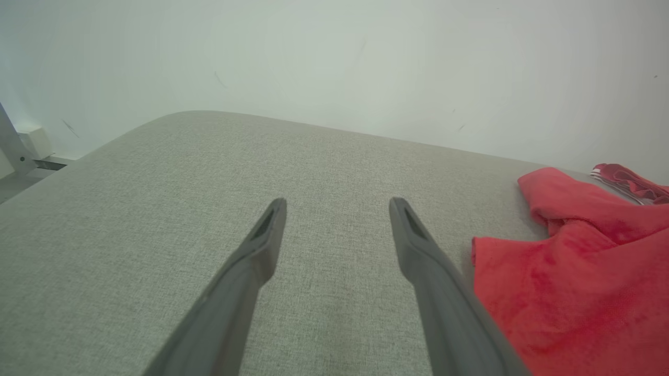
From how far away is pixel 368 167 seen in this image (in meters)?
0.34

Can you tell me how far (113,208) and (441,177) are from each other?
0.38 metres

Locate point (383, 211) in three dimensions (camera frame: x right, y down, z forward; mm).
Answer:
(51, 14, 268)

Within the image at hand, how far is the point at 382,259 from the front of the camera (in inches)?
8.70

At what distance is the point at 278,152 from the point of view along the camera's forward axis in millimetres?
346

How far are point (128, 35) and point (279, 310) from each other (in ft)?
2.43

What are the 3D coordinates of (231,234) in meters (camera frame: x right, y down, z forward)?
(-0.091, 0.032, 0.223)

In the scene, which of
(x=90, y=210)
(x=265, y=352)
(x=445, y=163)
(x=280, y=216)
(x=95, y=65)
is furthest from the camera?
(x=95, y=65)

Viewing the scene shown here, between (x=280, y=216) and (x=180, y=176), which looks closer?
(x=280, y=216)

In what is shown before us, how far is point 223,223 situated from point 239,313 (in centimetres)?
18.3

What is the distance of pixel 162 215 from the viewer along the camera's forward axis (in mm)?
232

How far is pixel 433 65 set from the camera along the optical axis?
564 mm

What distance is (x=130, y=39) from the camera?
566mm

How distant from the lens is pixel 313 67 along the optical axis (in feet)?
1.91

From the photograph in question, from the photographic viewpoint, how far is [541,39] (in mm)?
519

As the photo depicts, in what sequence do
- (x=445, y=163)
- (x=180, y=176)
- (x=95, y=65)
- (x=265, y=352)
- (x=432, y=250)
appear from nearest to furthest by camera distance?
1. (x=432, y=250)
2. (x=265, y=352)
3. (x=180, y=176)
4. (x=445, y=163)
5. (x=95, y=65)

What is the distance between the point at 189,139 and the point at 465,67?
1.896ft

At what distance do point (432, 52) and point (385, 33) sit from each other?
0.363ft

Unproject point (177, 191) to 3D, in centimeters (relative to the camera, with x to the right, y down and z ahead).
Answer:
(-16.3, -0.8, 26.1)

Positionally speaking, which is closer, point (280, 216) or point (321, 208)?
point (280, 216)

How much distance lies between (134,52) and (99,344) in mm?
698

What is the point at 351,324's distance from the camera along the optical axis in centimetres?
18.0

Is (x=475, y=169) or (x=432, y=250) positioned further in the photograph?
(x=475, y=169)
